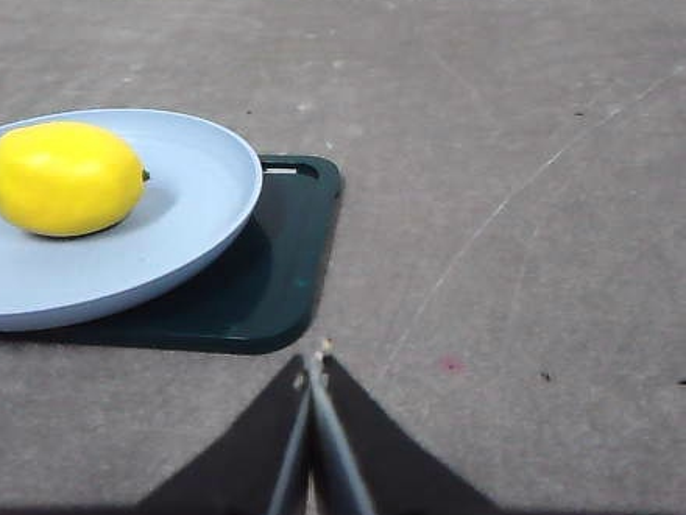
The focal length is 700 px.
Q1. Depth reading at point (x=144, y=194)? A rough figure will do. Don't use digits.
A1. Three hundred eighty-three millimetres

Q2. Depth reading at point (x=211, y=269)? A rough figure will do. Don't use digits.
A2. Three hundred thirty-nine millimetres

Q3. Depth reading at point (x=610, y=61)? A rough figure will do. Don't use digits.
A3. Five hundred forty-three millimetres

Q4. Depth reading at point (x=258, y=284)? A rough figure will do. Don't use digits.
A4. Three hundred twenty-eight millimetres

